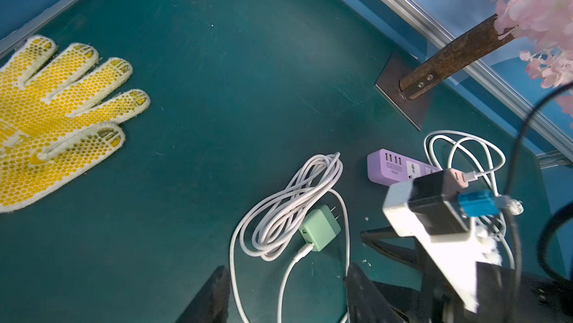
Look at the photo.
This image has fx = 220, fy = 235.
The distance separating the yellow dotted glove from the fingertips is 27 cm.
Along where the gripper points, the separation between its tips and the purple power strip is 25 cm.
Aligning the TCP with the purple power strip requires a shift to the right.
